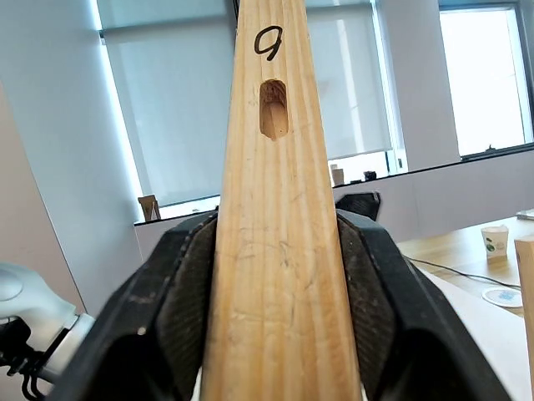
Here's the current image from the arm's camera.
Q1. Please report the distance between the lens and the cup at 496,236. (Unit: metres) Roughly is fine.
A1. The camera is 0.78 m from the cup at 496,236.

Q2. Need to know how long the cup at 496,236 is before moving on. (Unit: metres) Roughly is fine.
A2. 0.09 m end to end.

